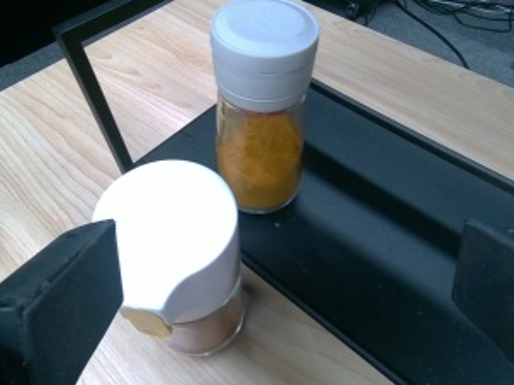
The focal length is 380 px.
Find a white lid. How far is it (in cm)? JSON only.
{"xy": [169, 206], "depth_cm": 15.5}
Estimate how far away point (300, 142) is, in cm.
25.3
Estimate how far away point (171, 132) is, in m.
0.363
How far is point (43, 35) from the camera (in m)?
1.138
